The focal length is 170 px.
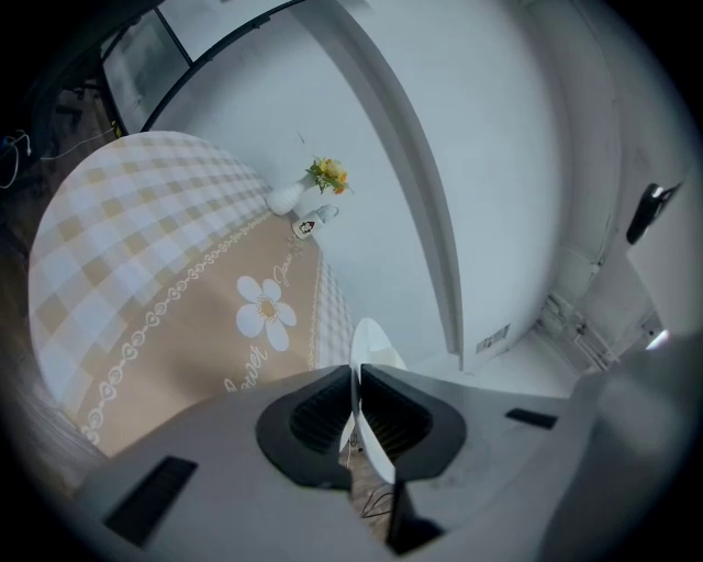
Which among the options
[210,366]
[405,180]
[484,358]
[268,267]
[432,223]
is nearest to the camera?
[210,366]

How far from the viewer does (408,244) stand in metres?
1.030

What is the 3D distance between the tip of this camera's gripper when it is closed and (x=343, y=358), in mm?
484

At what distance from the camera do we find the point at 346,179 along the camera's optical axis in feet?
1.787

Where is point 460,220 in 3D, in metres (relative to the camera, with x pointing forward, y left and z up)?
(0.855, -0.647, 0.375)

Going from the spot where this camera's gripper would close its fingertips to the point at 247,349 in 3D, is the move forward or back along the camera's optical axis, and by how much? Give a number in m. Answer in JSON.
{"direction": "forward", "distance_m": 0.129}

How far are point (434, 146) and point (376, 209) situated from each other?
468 mm

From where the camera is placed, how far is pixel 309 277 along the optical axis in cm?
63.8

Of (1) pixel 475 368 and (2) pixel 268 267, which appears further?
(1) pixel 475 368

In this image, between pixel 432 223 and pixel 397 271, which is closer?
pixel 432 223

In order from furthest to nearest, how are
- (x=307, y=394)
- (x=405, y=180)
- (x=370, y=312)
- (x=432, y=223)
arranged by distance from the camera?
(x=370, y=312) → (x=432, y=223) → (x=405, y=180) → (x=307, y=394)

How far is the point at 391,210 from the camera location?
90.5cm

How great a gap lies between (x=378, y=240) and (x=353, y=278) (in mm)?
299

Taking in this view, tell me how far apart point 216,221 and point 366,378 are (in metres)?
0.420

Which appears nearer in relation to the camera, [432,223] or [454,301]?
[432,223]

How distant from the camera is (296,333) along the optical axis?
386 mm

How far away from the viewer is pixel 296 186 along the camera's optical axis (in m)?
0.586

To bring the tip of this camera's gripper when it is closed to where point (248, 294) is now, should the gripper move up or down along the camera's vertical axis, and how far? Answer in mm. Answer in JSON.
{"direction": "up", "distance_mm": 28}

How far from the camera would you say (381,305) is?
127.2 centimetres

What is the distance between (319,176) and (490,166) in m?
1.014

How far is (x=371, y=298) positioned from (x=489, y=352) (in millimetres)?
2219

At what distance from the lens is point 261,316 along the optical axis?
0.309 metres

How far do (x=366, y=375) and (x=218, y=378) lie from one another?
216 mm

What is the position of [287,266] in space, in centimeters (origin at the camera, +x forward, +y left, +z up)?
(51.7, 21.5, 5.3)

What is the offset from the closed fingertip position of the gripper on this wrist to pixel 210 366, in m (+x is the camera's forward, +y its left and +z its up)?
(0.057, 0.200, -0.060)

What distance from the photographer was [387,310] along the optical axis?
1.308 meters

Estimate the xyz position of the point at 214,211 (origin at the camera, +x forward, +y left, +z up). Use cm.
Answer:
(29.6, 31.7, 16.4)
